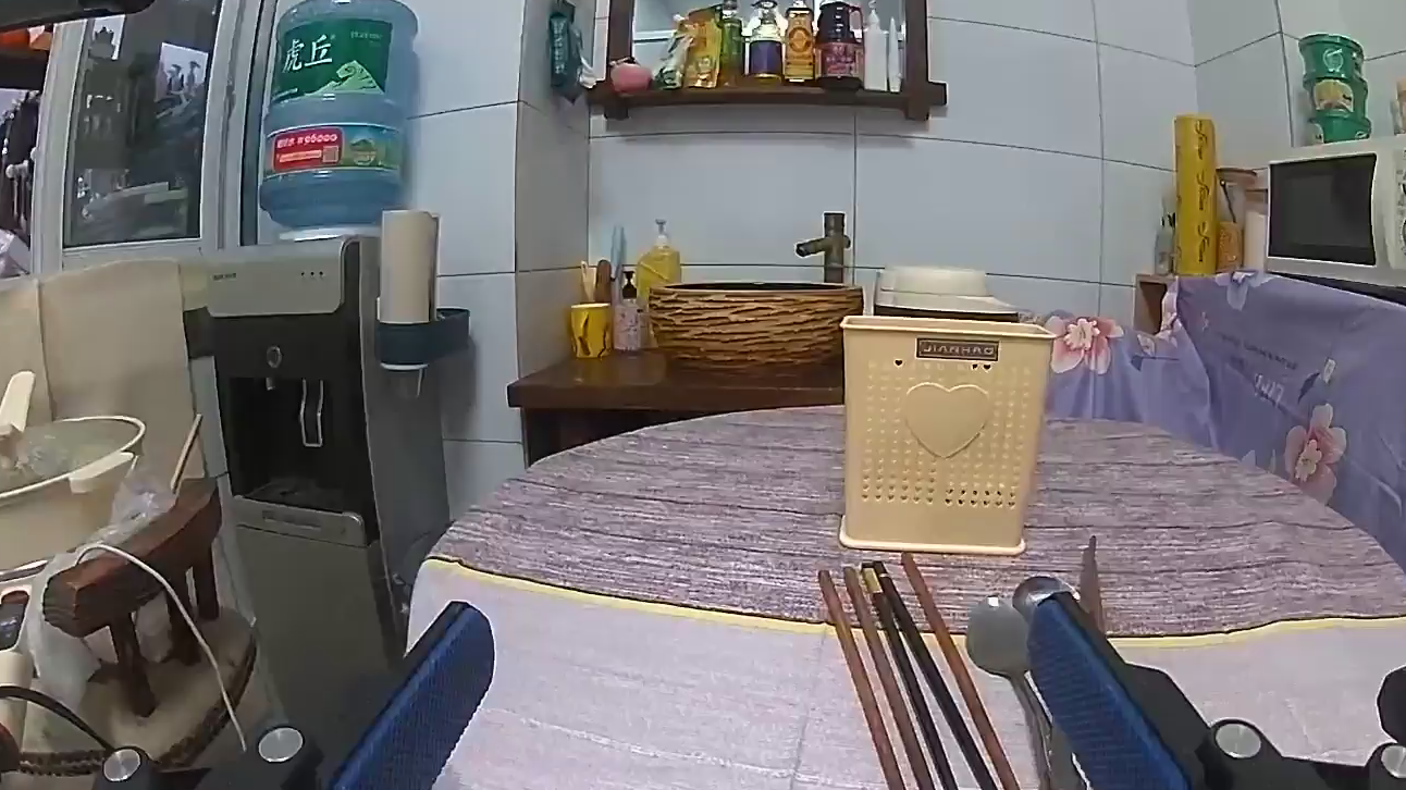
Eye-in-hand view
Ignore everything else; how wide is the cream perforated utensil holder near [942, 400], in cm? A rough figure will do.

Approximately 13 centimetres.

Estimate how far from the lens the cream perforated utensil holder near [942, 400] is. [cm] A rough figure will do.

That's 42 centimetres.

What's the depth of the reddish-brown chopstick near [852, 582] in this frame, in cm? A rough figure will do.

Close to 40 centimetres.

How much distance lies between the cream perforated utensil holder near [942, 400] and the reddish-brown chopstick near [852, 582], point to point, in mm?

approx 129 millimetres

